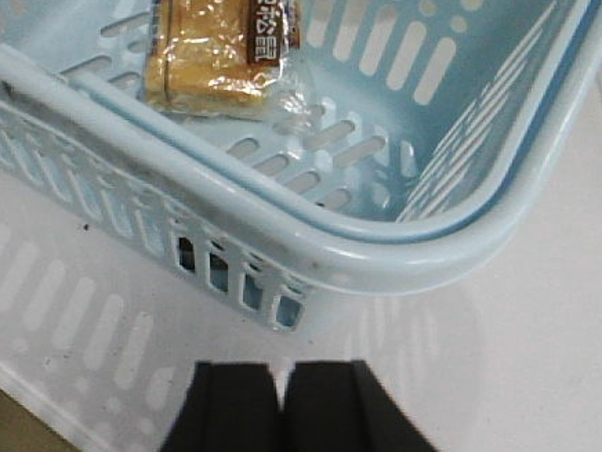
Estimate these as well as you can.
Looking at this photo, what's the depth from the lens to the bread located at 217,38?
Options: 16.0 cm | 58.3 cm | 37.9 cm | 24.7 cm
37.9 cm

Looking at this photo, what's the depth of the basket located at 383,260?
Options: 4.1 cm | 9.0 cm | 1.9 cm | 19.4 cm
19.4 cm

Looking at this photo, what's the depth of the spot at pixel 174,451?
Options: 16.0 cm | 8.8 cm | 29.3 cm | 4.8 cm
8.8 cm

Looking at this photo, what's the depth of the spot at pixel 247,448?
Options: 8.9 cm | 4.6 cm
8.9 cm

